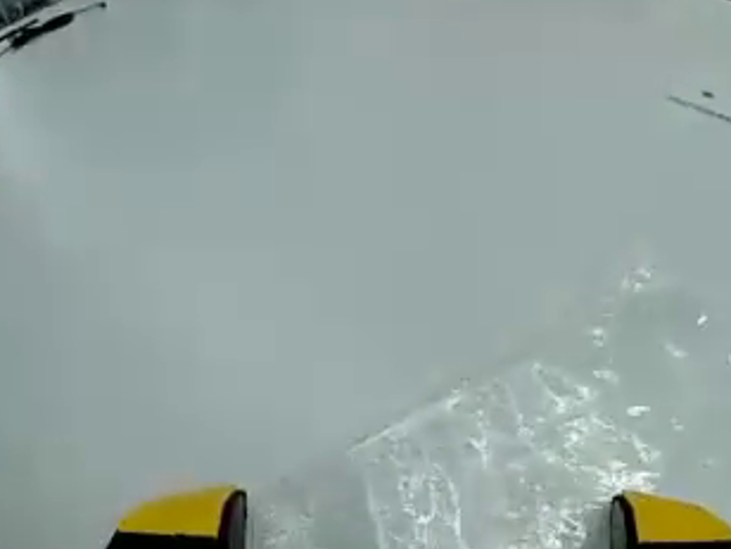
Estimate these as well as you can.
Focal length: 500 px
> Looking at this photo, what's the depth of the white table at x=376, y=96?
31.8 cm.
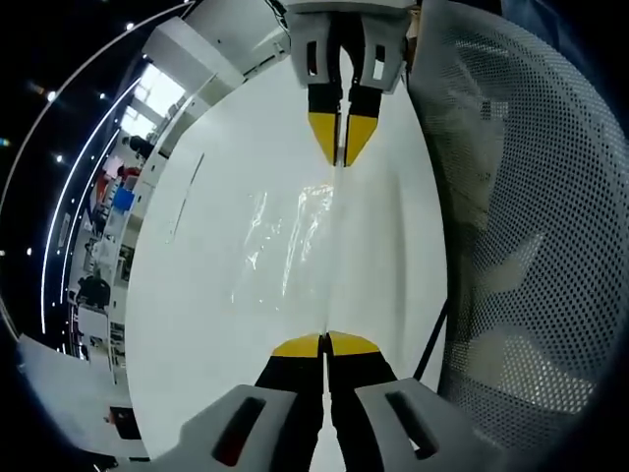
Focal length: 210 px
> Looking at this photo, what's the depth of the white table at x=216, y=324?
28.6 cm.
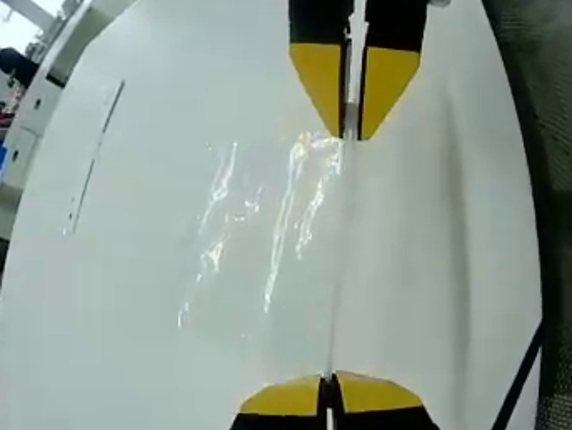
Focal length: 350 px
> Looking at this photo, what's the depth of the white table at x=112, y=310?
36.8 cm.
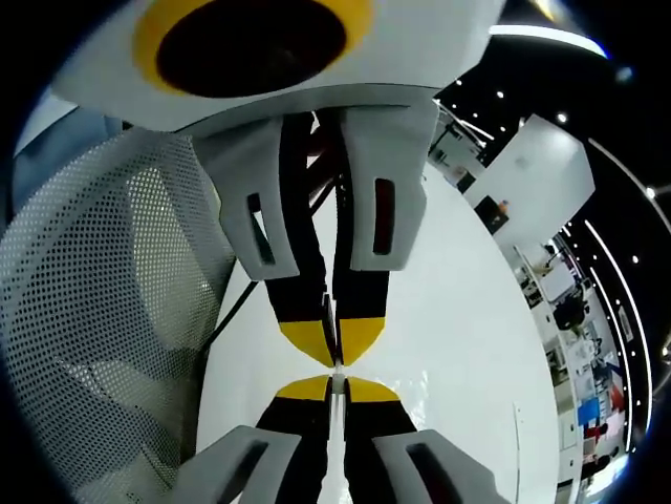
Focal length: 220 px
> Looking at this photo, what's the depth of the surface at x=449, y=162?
433.4 cm.
